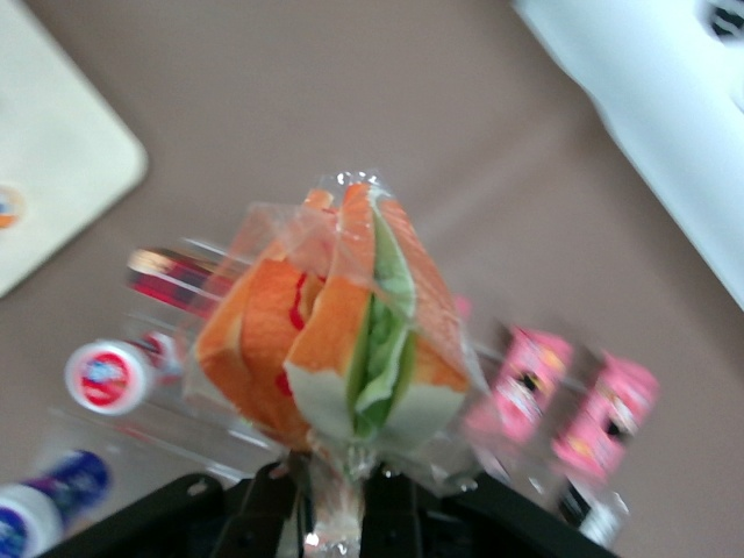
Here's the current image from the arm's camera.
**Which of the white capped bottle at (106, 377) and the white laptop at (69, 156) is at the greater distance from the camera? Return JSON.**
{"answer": "white laptop"}

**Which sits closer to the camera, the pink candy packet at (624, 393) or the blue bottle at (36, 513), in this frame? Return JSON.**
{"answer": "blue bottle"}

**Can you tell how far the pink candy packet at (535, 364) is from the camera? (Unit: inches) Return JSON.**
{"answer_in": 17.9}

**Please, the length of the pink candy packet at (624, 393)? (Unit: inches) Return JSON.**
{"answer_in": 5.1}

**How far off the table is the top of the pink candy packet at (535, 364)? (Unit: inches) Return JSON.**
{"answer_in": 2.5}

